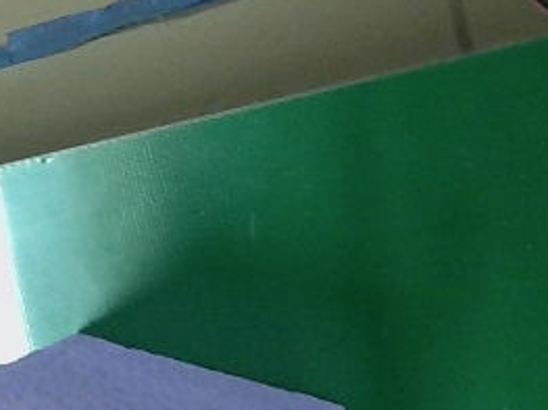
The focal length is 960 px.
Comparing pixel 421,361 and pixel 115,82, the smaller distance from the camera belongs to pixel 421,361.
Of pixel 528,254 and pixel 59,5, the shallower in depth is pixel 528,254.
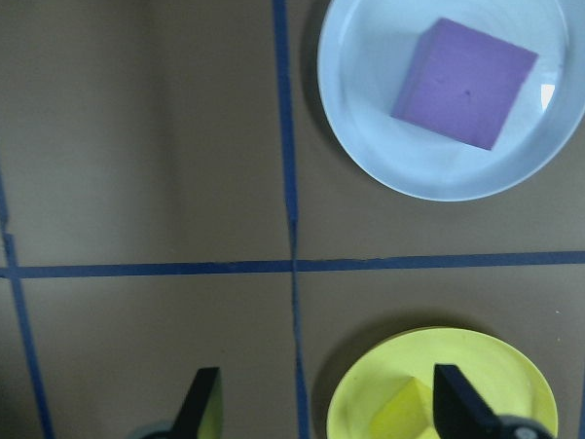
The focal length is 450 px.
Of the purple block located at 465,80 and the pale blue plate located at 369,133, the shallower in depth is the purple block.
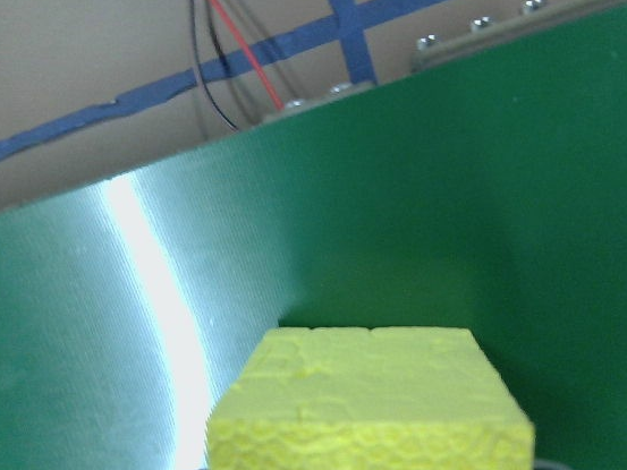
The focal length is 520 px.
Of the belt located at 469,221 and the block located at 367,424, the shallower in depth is the block.
